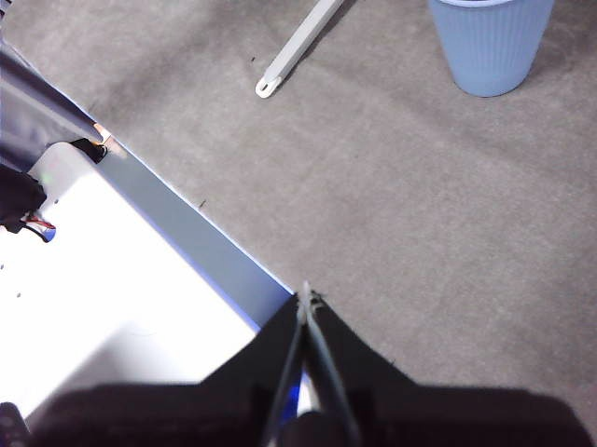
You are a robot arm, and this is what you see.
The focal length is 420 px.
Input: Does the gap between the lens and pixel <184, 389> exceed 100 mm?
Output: No.
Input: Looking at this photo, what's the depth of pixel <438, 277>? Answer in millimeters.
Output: The estimated depth of pixel <438, 277> from the camera is 294 mm.
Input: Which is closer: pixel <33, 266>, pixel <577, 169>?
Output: Of the two, pixel <33, 266> and pixel <577, 169>, the one nearest the camera is pixel <577, 169>.
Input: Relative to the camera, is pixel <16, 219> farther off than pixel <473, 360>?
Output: Yes.
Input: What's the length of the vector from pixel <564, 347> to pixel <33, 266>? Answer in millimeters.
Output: As the crow flies, pixel <564, 347> to pixel <33, 266> is 478 mm.
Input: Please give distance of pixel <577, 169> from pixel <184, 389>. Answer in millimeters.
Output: The distance separating pixel <577, 169> and pixel <184, 389> is roughly 307 mm.
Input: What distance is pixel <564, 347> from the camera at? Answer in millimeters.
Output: Relative to the camera, pixel <564, 347> sits at a depth of 255 mm.
